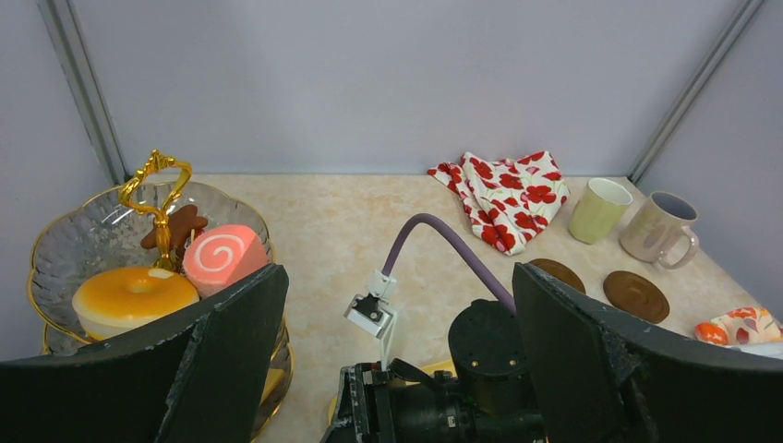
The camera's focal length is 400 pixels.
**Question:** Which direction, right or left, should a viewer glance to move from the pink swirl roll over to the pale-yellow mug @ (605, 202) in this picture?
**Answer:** Right.

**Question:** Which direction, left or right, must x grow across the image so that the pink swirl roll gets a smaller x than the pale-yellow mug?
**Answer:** Right.

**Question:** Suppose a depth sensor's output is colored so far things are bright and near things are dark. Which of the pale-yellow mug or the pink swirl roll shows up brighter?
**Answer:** The pale-yellow mug.

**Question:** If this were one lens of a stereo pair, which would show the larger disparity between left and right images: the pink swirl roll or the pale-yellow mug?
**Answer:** The pink swirl roll.

